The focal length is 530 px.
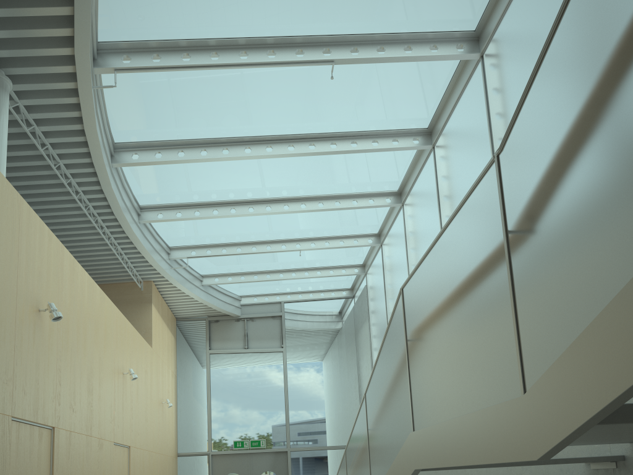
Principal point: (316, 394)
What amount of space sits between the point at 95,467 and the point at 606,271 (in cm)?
652

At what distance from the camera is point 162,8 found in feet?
16.5

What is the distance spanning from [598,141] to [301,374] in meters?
12.3

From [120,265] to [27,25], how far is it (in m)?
5.46

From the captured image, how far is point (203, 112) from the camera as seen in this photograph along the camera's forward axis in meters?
6.56

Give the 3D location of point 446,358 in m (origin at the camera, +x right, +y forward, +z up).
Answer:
(0.70, 2.82, 0.19)

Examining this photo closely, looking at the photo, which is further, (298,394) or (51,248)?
(298,394)

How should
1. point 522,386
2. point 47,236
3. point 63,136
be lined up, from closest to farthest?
point 522,386
point 47,236
point 63,136

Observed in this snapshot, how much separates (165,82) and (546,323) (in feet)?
19.3

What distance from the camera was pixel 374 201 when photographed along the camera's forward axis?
30.1 feet

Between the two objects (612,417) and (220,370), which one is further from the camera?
(220,370)

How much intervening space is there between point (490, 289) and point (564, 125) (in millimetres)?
709

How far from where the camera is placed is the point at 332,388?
13.8 meters

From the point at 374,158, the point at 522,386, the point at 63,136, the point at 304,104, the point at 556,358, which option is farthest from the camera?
the point at 374,158

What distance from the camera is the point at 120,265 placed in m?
9.78

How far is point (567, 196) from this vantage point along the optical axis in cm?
168

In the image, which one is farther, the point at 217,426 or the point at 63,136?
the point at 217,426

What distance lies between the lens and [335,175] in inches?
332

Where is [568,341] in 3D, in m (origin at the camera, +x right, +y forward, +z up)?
(0.81, 1.70, 0.17)

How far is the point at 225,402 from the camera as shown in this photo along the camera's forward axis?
1348 cm

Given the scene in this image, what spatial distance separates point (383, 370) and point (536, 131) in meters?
2.55

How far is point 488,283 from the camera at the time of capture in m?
2.27

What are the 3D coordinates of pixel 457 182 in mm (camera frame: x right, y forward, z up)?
(1799, 6689, 2699)
